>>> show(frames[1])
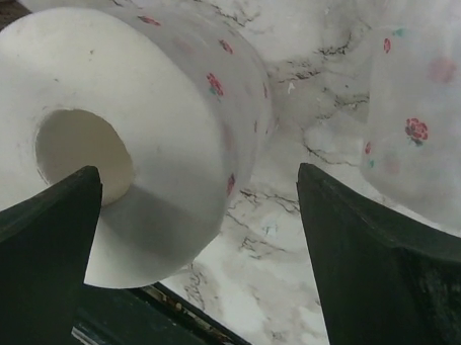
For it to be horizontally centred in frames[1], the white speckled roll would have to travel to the right.
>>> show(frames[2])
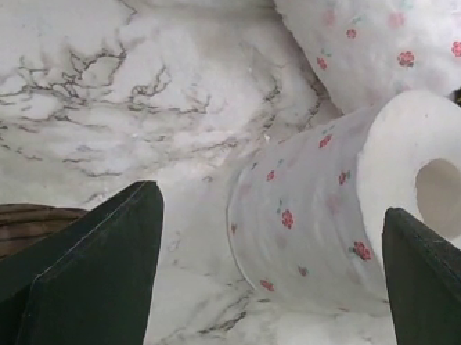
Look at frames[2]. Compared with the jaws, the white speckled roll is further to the right in the image.
